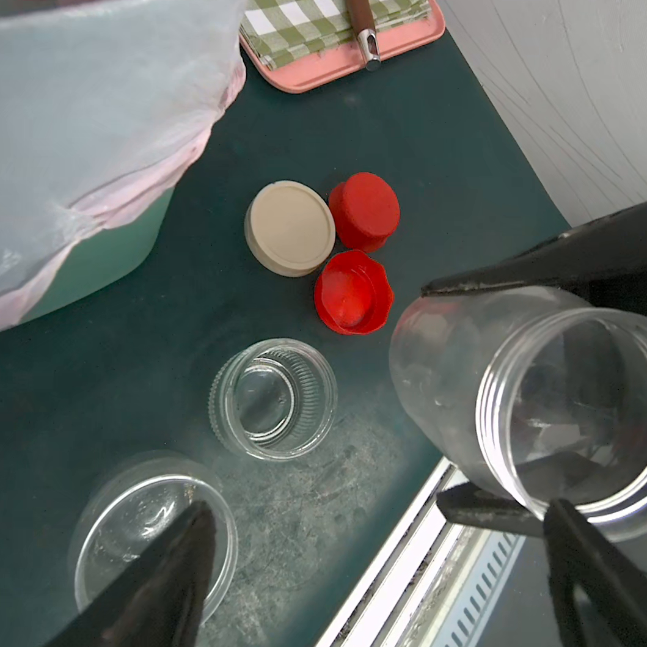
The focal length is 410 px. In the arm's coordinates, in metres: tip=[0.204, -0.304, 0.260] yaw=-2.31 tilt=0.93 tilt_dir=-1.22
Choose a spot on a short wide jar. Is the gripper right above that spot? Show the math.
Short wide jar: pixel (273, 396)
Where the gripper would land: (200, 470)
Gap right in the image: about 0.050 m
Gap up in the image: about 0.051 m
Image right, in the arm's axes = (cos(yaw), sin(yaw)) = (cos(-2.31), sin(-2.31)) = (-0.674, -0.739)
Image up, in the arm's axes = (-sin(yaw), cos(yaw)) = (0.739, -0.674)
Move = gap right * image right + gap up * image up = 0.050 * (-0.674, -0.739) + 0.051 * (0.739, -0.674) = (0.004, -0.071) m
Goal = tip + move = (0.204, -0.304) + (0.004, -0.071) = (0.208, -0.375) m
Length of the move = sqrt(0.004^2 + (-0.071)^2) = 0.071 m
Lined up (within 0.02 m)? 0.071 >= 0.02, so no
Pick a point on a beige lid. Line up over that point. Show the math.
Beige lid: pixel (291, 228)
Where the gripper would land: (200, 470)
Gap right in the image: about 0.050 m
Gap up in the image: about 0.185 m
Image right, in the arm's axes = (cos(yaw), sin(yaw)) = (cos(-2.31), sin(-2.31)) = (-0.674, -0.739)
Image up, in the arm's axes = (-sin(yaw), cos(yaw)) = (0.739, -0.674)
Move = gap right * image right + gap up * image up = 0.050 * (-0.674, -0.739) + 0.185 * (0.739, -0.674) = (0.103, -0.162) m
Goal = tip + move = (0.204, -0.304) + (0.103, -0.162) = (0.307, -0.466) m
Length of the move = sqrt(0.103^2 + (-0.162)^2) = 0.192 m
Lined up before moving (within 0.02 m)? 0.192 >= 0.02, so no
